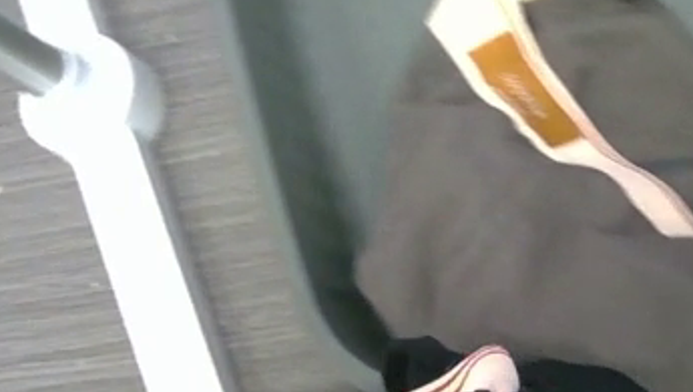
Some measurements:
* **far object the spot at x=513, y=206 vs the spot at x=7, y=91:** spot at x=7, y=91
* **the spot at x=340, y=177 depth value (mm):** 392
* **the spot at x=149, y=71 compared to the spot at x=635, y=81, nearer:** spot at x=635, y=81
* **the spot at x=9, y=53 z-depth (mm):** 383
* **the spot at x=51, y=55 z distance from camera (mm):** 400
